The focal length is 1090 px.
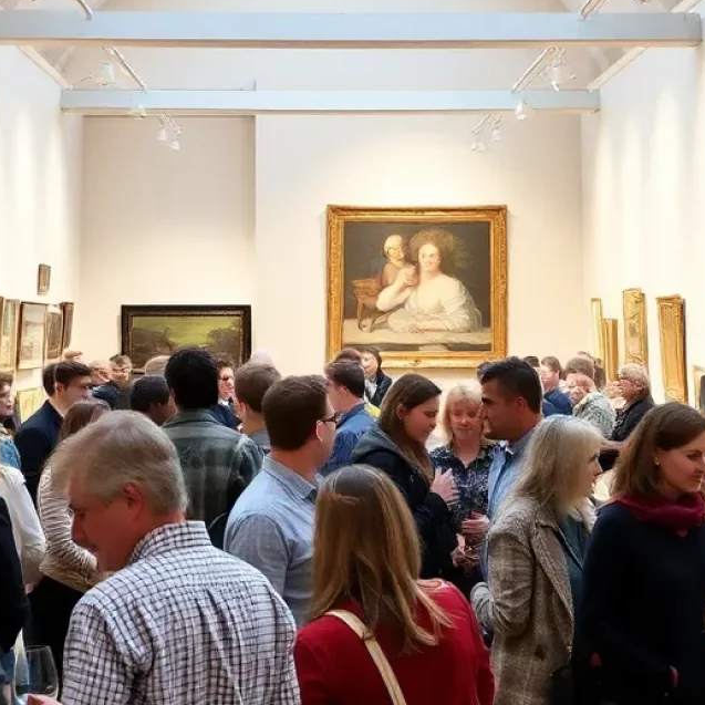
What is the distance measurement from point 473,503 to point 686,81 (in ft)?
31.6

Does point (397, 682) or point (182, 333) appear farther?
point (182, 333)

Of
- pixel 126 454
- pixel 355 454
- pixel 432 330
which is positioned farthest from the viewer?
pixel 432 330

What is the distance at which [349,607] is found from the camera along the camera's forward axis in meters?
2.81

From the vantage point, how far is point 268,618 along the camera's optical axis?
2639mm

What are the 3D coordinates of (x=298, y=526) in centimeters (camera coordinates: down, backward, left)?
(60, -381, 19)

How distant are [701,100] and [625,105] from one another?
3.25m

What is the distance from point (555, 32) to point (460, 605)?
1133cm

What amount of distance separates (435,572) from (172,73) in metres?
15.8

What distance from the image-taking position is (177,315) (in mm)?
19571

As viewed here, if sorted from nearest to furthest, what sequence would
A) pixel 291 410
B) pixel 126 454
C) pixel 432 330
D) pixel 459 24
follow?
pixel 126 454 → pixel 291 410 → pixel 459 24 → pixel 432 330

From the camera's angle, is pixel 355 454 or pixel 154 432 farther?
pixel 355 454

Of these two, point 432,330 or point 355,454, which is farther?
point 432,330

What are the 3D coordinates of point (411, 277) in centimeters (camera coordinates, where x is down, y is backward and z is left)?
(-132, -1902, -103)

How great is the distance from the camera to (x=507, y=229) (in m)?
19.1

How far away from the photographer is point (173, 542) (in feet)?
8.42

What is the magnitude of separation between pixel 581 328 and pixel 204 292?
6774 millimetres

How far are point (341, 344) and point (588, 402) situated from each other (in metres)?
8.81

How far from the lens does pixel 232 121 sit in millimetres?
19626

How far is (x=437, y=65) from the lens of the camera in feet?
63.2

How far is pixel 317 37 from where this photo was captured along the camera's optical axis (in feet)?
42.1

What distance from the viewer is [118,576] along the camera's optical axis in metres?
2.46

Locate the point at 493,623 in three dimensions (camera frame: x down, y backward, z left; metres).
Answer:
(1.02, -4.13, -0.53)
